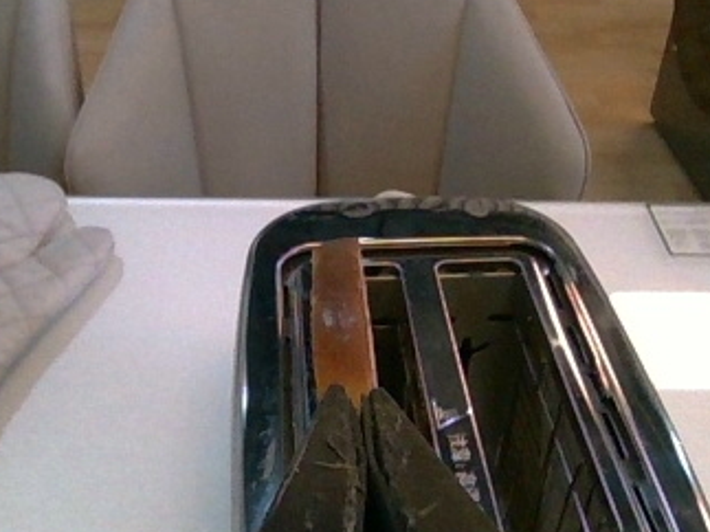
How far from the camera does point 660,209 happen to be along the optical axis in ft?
2.508

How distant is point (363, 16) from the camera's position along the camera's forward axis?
0.872 m

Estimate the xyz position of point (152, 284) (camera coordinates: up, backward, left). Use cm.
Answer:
(-1.4, -66.0, 15.5)

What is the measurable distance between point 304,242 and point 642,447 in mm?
163

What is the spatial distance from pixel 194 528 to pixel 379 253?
8.38 inches

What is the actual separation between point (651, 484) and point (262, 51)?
0.665 m

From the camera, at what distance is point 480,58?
2.808 ft

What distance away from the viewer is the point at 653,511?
288 mm

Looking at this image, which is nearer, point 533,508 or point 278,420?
point 278,420

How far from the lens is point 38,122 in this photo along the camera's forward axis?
83.7 centimetres

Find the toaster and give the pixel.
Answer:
(504, 431)

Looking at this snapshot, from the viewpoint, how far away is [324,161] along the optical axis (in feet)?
2.994

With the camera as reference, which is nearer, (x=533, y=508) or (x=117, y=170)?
(x=533, y=508)

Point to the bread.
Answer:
[341,322]

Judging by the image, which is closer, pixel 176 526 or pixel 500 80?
pixel 176 526

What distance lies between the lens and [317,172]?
916mm

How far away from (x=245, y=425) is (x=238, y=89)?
0.613 meters

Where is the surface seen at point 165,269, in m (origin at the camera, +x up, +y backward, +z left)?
(-0.002, -0.679, 0.149)

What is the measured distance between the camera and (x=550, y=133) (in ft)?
2.696
